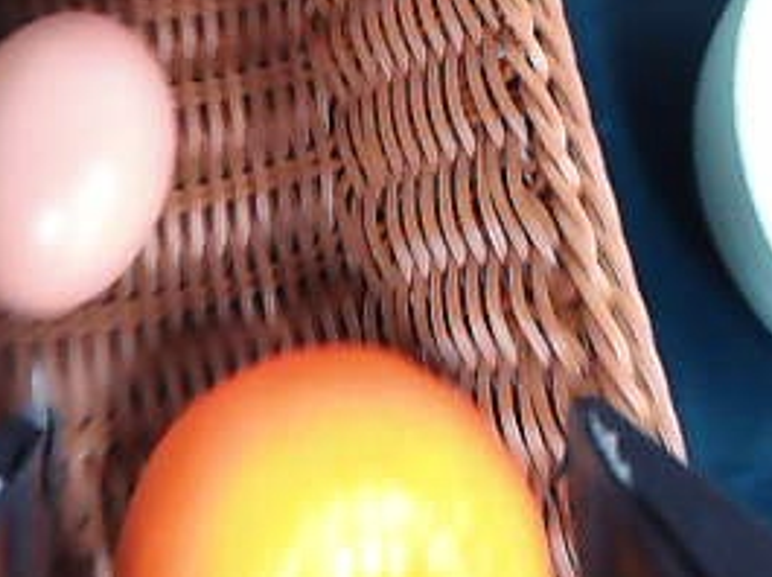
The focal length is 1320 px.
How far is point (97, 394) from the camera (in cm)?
27.3
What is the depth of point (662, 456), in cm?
11.4
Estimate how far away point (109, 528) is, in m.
0.27
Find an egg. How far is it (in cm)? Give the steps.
Position in the image: (59, 161)
Edge pixels: (8, 309), (106, 16)
Size in pixels = sqrt((106 - 8)^2 + (309 - 16)^2) = 309 px
Physical size: about 5.9 cm
Depth = focal length * physical size / size in pixels = 1320 * 5.9 / 309 = 25.2 cm
